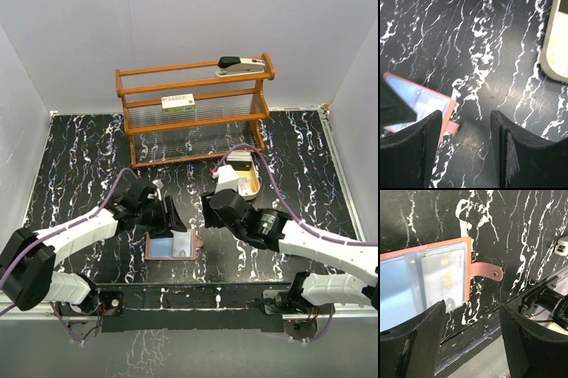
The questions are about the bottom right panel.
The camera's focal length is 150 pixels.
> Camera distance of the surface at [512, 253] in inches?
11 inches.
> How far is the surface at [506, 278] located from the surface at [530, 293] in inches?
6 inches.
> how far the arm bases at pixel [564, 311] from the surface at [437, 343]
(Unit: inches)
15 inches.
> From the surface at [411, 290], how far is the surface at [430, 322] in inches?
3 inches.
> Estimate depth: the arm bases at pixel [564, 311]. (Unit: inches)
16 inches.
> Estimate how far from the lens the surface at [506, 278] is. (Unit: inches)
12 inches.
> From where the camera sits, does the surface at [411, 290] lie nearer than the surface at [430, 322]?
No.
